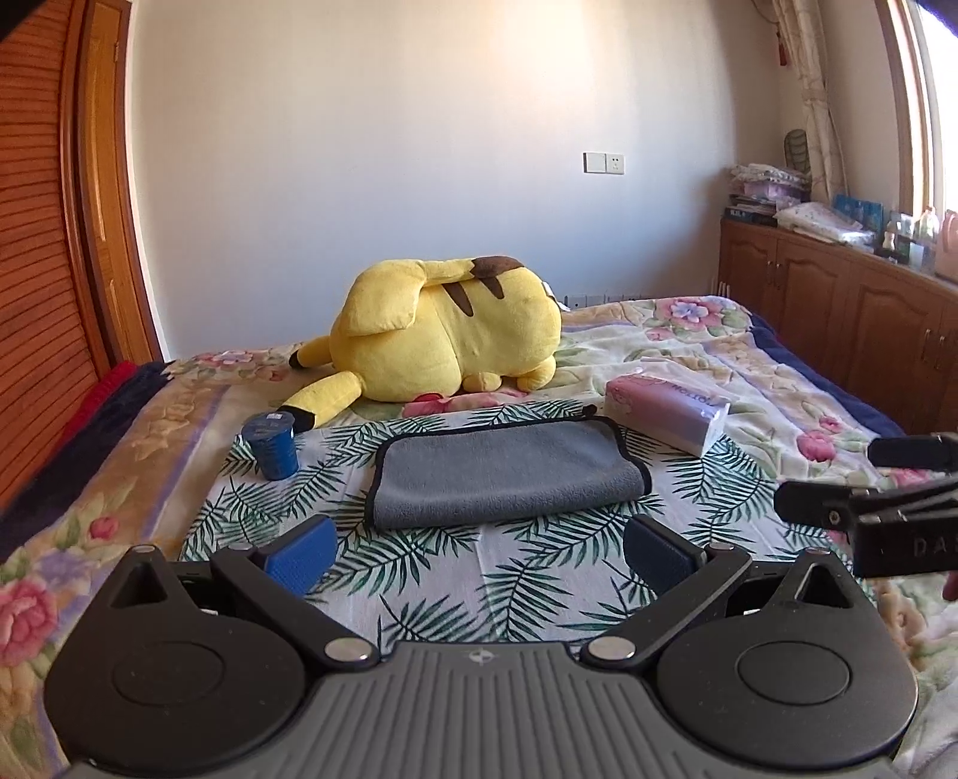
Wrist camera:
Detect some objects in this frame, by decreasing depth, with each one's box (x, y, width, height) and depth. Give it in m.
- white wall socket: [605, 153, 20, 21], 1.473 m
- white wall socket: [584, 152, 23, 21], 1.465 m
- white plastic bag: [775, 202, 100, 44], 1.137 m
- yellow plush toy: [281, 256, 279, 177], 0.642 m
- pink tissue pack: [604, 372, 127, 85], 0.487 m
- gray towel: [365, 417, 286, 113], 0.471 m
- blue plastic cup: [241, 412, 57, 69], 0.460 m

